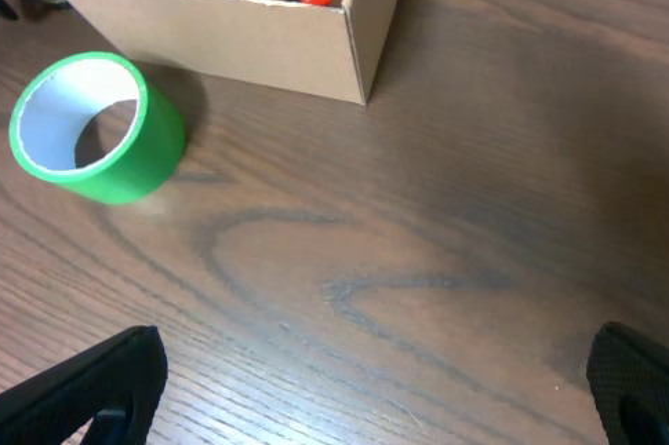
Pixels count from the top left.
will need to grip the green roll at (x=94, y=80), how wide is it
Answer in cm. Use a full sentence. -> The green roll at (x=94, y=80) is roughly 10.0 centimetres across.
